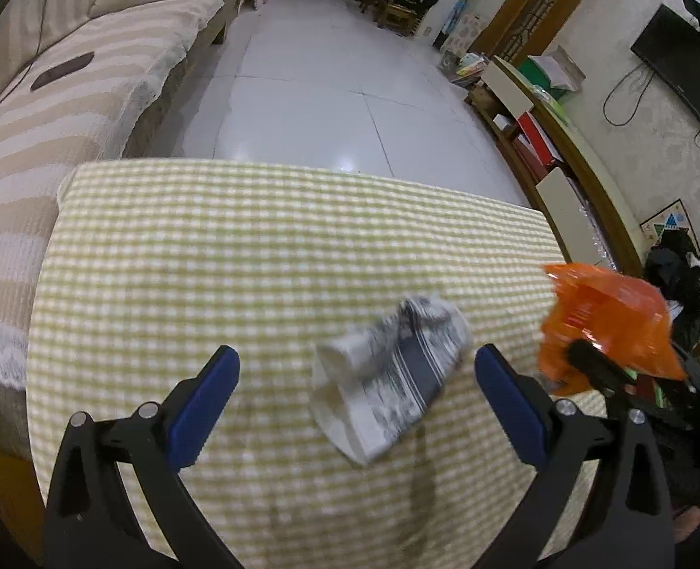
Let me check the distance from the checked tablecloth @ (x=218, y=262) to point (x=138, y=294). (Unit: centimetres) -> 5.7
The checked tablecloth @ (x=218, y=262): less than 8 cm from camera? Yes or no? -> no
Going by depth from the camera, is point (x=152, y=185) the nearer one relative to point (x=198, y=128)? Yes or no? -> yes
